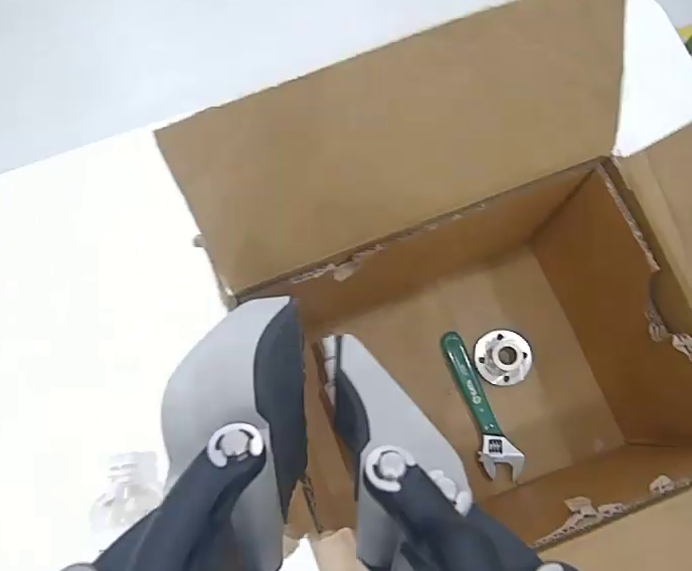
the spot at column 64, row 25 compared to the spot at column 245, row 217, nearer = the spot at column 245, row 217
range to the spot at column 661, row 452 = 15.2 inches
sensor-to-spot at column 368, row 54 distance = 11.9 inches
camera range to the spot at column 88, row 292 = 20.4 inches
distance from the spot at column 368, row 54 to the spot at column 158, row 337 = 13.8 inches
estimated depth of the spot at column 37, row 31 = 54.6 inches
the spot at column 158, row 337 depth value = 19.8 inches
